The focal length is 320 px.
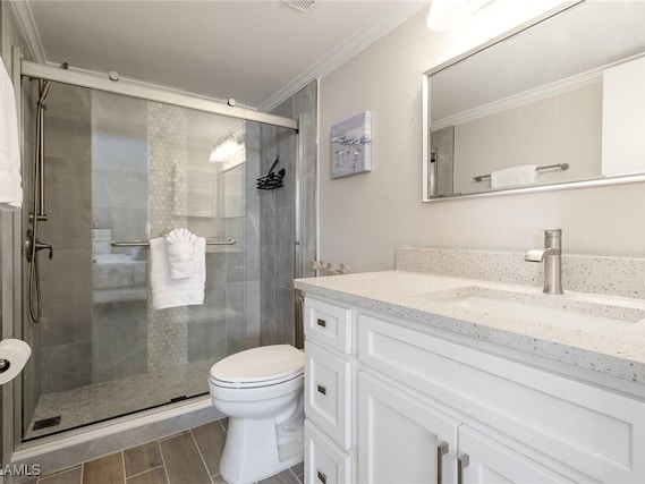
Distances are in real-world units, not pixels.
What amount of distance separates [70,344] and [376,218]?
2.13 m

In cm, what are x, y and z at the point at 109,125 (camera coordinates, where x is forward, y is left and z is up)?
(211, 139, 76)

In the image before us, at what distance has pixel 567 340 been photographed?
20.5 inches

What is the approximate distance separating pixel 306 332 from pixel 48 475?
4.63ft

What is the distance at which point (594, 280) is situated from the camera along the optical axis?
935mm

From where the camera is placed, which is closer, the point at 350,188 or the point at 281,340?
the point at 350,188

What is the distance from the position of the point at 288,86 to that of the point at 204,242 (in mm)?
1300

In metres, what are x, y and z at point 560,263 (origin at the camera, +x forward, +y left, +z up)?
(0.95, -0.71, -0.06)

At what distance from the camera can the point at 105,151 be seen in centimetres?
212

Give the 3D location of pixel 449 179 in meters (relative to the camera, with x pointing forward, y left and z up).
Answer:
(1.35, -0.54, 0.26)

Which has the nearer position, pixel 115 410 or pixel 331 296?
pixel 331 296

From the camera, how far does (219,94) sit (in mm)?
2555

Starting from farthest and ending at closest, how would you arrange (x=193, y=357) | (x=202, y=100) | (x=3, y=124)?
(x=193, y=357)
(x=202, y=100)
(x=3, y=124)

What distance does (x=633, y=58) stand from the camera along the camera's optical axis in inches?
35.0

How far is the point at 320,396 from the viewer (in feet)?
3.60

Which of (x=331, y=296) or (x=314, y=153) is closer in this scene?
(x=331, y=296)

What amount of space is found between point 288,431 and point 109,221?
1.69 m

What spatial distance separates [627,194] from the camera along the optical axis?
35.5 inches

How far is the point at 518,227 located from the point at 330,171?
1.16m

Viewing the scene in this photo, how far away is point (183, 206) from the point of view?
2.22 m

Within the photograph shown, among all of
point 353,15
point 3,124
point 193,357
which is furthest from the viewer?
point 193,357

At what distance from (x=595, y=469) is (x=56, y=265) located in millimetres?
2625

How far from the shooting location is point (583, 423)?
0.50 metres
